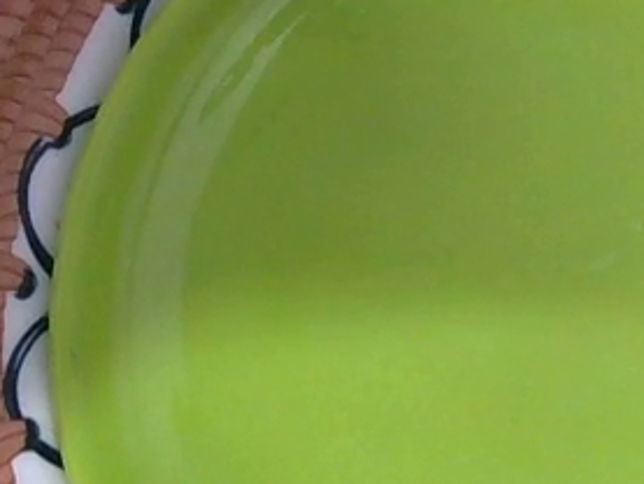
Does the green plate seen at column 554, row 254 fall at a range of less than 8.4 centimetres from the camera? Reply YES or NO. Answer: NO
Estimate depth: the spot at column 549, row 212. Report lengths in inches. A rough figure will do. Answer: approx. 6 inches
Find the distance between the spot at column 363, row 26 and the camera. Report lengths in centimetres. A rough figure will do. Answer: approx. 14 centimetres
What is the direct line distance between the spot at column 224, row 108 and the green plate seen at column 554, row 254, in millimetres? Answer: approx. 56 millimetres
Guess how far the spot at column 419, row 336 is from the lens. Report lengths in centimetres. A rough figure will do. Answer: approx. 14 centimetres
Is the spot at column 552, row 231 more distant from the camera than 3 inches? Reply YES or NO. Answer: YES
